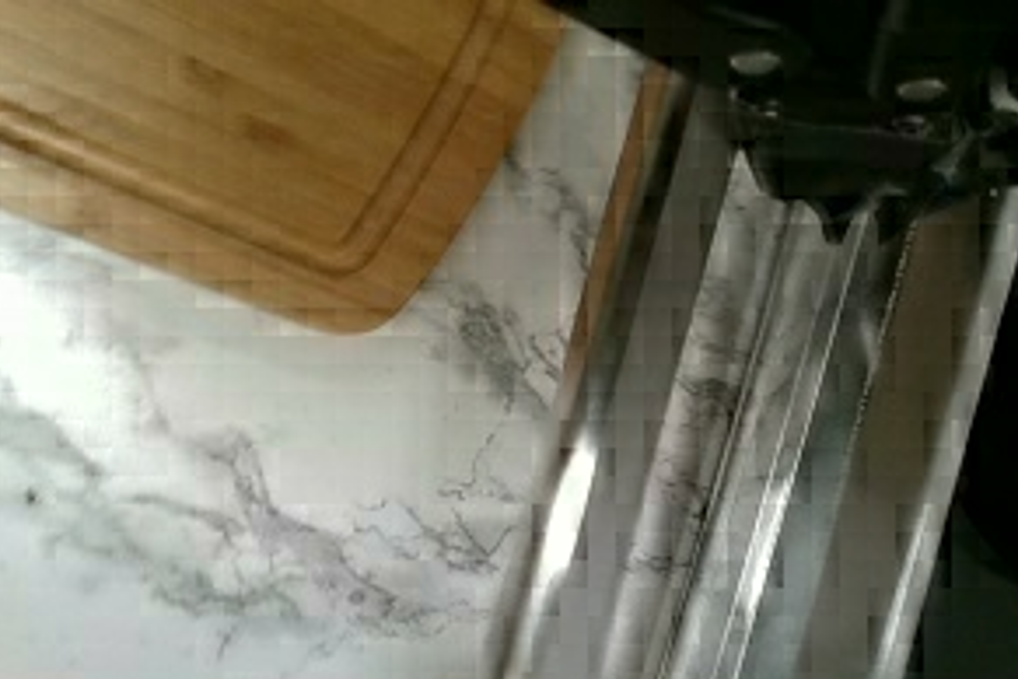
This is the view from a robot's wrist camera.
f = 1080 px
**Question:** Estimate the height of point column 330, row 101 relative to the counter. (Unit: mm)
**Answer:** about 19 millimeters

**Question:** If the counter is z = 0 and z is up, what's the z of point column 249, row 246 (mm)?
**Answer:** about 19 millimeters

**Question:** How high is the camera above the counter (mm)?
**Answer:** about 333 millimeters

